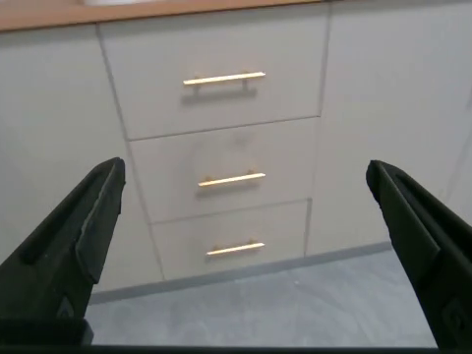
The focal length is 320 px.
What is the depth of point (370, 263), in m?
1.000
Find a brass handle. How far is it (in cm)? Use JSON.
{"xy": [249, 75], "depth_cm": 58.0}
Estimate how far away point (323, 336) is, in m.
0.826
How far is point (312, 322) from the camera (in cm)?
85.7
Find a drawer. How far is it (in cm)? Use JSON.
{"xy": [268, 40], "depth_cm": 56.1}
